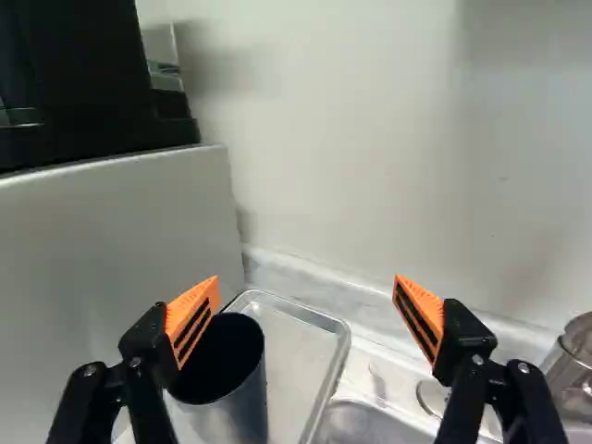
Operator: Measure how far the spot at pixel (x=497, y=251) and the spot at pixel (x=434, y=188) are from each other.
(a) 0.247 m (b) 0.124 m
Robot: (b) 0.124 m
Operator: Measure how far the spot at pixel (x=200, y=235) and the spot at pixel (x=72, y=328) are from each other.
(a) 0.328 m (b) 0.168 m
Robot: (b) 0.168 m
Operator: Measure how far the spot at pixel (x=137, y=410) and the spot at pixel (x=157, y=84) are from each other.
(a) 0.352 m (b) 0.649 m (c) 1.197 m (d) 0.190 m
Robot: (a) 0.352 m
Operator: In terms of distance from the camera, by what margin does the spot at pixel (x=434, y=188) exceed the spot at pixel (x=72, y=328)?
(a) 0.025 m (b) 0.060 m (c) 0.093 m (d) 0.039 m
Robot: (c) 0.093 m
